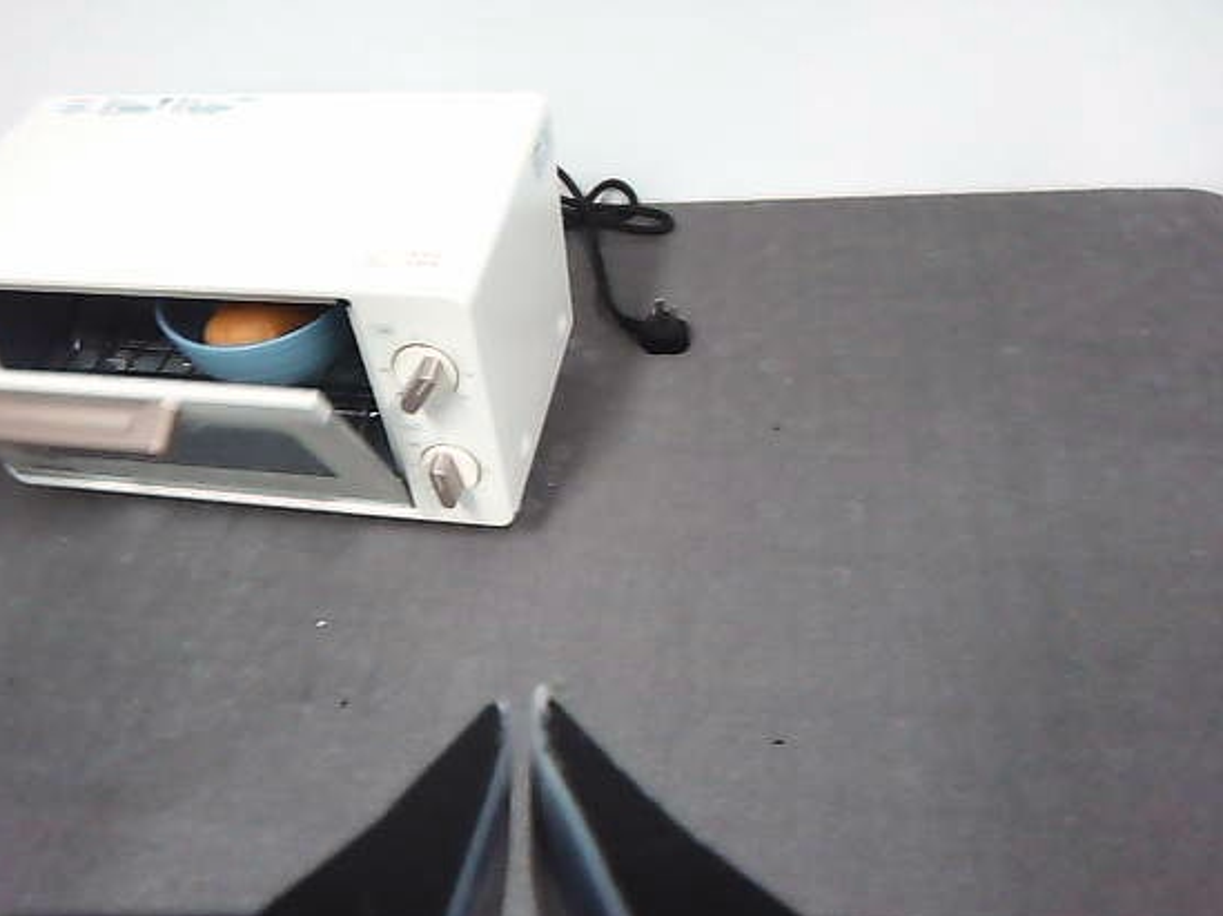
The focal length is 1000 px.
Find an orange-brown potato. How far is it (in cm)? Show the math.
Pixel: (241, 322)
Endpoints: (206, 324), (306, 324)
Size in the image = 306 − 206 = 100 px
Actual size ≈ 5.7 cm
Depth = focal length × actual size / size in the image = 1000 × 5.7 / 100 = 57.0 cm
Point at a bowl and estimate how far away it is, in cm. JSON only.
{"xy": [301, 355], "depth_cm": 56.5}
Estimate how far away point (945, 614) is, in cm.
58.2
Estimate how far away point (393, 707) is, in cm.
58.5
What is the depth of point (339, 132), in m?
0.61
